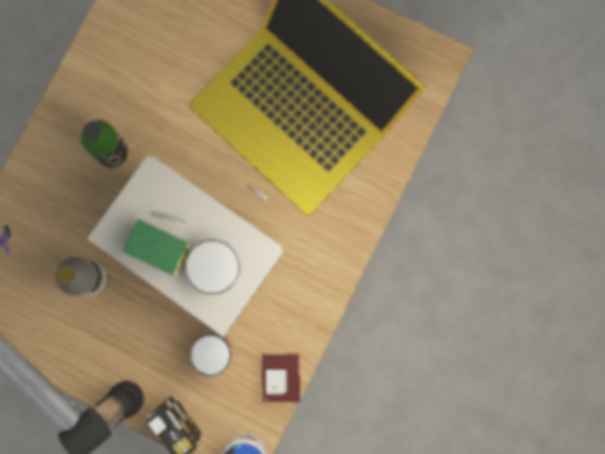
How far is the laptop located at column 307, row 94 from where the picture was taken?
The distance between the lens and the laptop located at column 307, row 94 is 5.1 feet.
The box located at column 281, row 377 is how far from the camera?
As far as I can tell, the box located at column 281, row 377 is 4.9 feet from the camera.
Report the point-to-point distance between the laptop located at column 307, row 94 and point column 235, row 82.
The segment joining the laptop located at column 307, row 94 and point column 235, row 82 has a length of 0.5 feet.
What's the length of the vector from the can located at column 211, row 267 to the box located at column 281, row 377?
The Euclidean distance from the can located at column 211, row 267 to the box located at column 281, row 377 measures 1.2 feet.
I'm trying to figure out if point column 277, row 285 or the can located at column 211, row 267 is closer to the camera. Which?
Of point column 277, row 285 and the can located at column 211, row 267, the lower depth value goes to the can located at column 211, row 267.
